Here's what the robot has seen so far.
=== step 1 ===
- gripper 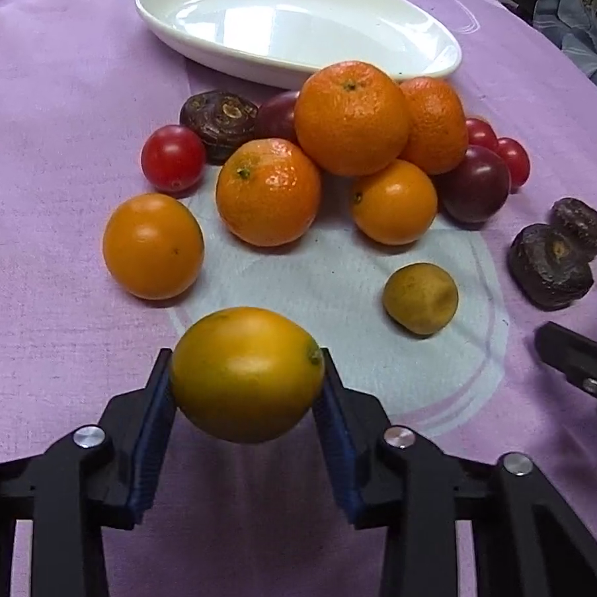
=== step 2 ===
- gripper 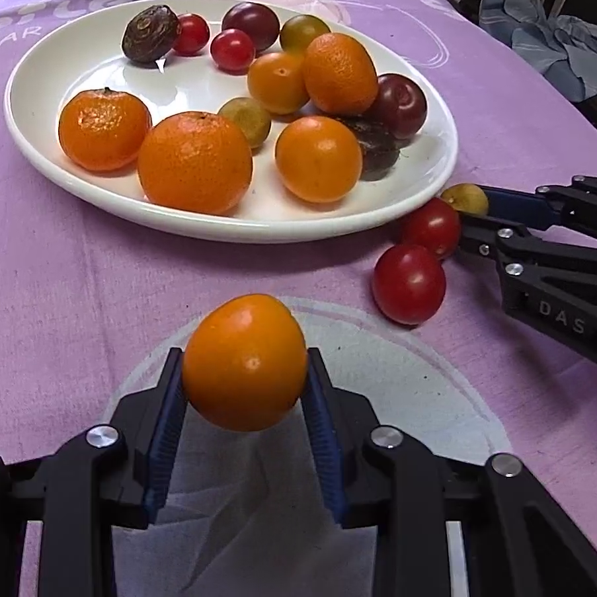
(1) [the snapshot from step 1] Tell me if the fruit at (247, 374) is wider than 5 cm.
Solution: no
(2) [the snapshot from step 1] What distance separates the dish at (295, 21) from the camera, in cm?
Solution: 29.9
